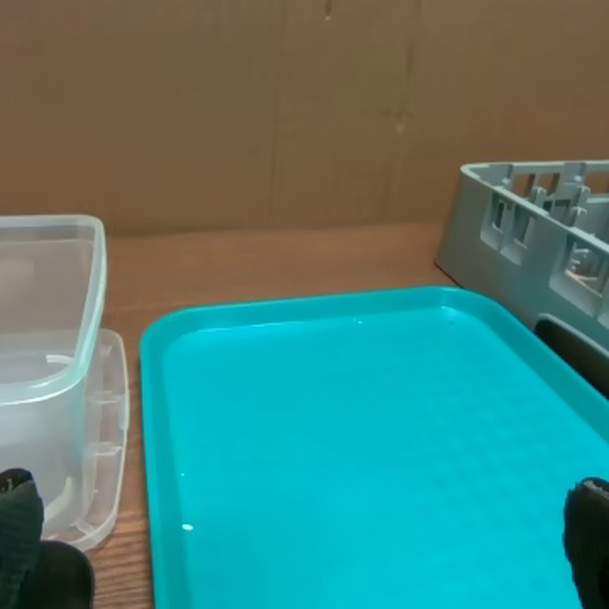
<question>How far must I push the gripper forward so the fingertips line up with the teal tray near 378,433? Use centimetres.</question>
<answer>Around 20.8 cm to go.</answer>
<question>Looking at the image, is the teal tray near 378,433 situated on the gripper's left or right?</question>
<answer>Right, judging by the image.</answer>
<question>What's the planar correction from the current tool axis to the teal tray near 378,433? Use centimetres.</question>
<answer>Go 4.6 cm right and 15.5 cm down.</answer>
